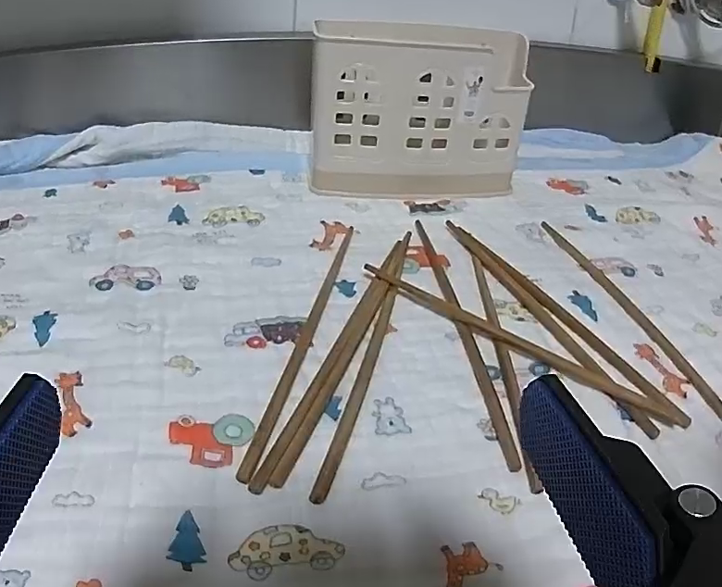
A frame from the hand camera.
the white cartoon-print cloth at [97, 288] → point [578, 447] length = 35.5 cm
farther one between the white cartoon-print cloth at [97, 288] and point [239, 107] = Point [239, 107]
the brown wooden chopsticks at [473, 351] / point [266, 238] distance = 18.4 cm
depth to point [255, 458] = 28.2 cm
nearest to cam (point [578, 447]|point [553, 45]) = Point [578, 447]
